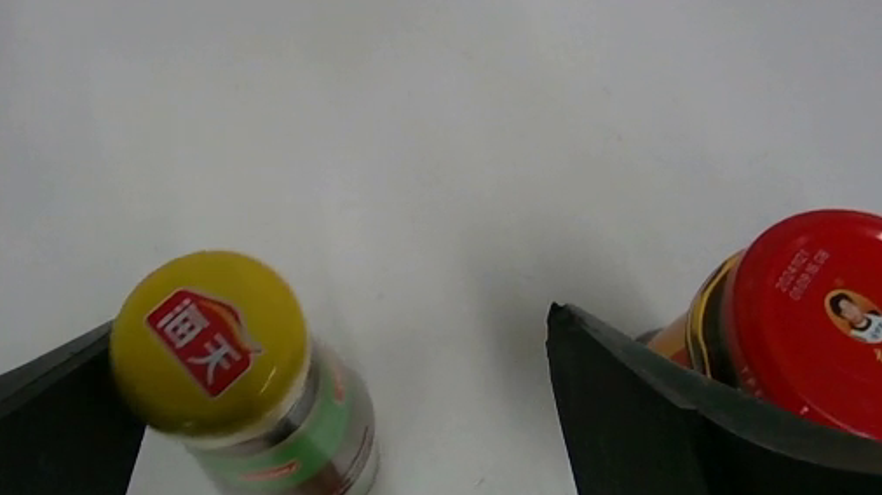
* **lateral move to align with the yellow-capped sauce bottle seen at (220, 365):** Left 0.8 inches
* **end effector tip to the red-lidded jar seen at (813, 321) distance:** 4.5 inches
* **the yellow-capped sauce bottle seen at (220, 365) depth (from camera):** 4.3 inches
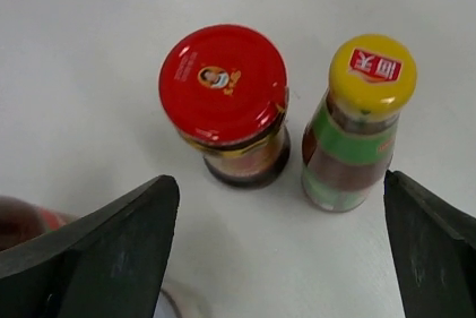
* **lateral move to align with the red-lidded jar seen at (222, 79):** Left 1.2 inches
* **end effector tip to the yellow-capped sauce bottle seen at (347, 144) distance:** 2.3 inches
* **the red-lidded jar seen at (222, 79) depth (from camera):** 8.8 inches
